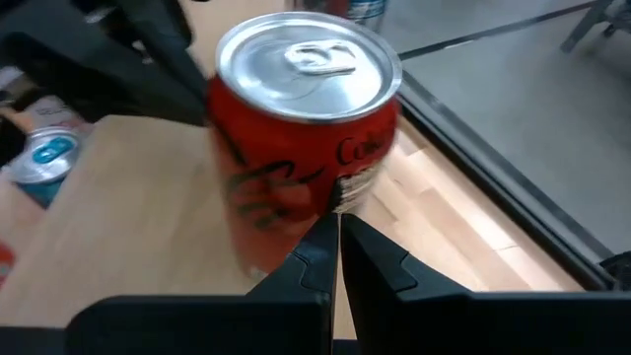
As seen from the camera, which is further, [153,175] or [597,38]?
[597,38]

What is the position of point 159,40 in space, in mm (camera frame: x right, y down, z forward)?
(-64, -55, 132)

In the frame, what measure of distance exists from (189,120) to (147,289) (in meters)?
0.094

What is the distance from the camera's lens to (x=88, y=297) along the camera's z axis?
16.2 cm

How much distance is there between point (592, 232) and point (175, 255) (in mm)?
1829

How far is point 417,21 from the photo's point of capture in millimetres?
2480

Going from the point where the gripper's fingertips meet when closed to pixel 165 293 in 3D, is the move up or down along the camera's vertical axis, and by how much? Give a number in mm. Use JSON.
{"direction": "down", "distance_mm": 44}

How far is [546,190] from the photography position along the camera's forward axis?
154.7 centimetres

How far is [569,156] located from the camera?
1711 millimetres

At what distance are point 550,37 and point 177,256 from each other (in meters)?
3.241

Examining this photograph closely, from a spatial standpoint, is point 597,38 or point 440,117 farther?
point 597,38

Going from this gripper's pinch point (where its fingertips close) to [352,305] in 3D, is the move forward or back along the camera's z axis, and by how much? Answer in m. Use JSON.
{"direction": "back", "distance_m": 0.020}

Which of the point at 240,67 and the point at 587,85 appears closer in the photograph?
the point at 240,67

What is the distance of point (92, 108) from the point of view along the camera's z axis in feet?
0.493

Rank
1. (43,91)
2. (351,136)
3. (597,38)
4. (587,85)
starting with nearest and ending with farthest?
(351,136) → (43,91) → (587,85) → (597,38)

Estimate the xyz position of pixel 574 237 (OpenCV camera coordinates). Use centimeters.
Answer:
(114.8, 27.6, 139.6)

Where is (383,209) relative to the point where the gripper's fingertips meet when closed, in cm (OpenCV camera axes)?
(7.2, 2.3, 27.7)

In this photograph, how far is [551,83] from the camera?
6.948 ft

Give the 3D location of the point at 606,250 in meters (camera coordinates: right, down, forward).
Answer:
(1.267, 0.330, 1.370)

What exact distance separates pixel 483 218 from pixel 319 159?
36.6 centimetres

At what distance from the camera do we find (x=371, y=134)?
3.81 inches

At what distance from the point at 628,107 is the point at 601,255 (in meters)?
1.278

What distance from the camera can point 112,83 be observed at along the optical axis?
0.132 m

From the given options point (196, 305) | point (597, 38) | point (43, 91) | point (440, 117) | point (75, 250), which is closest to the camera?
point (196, 305)

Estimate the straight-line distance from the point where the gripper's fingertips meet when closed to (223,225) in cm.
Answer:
10.7

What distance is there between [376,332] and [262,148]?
56 mm

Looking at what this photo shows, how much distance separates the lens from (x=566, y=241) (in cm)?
37.0
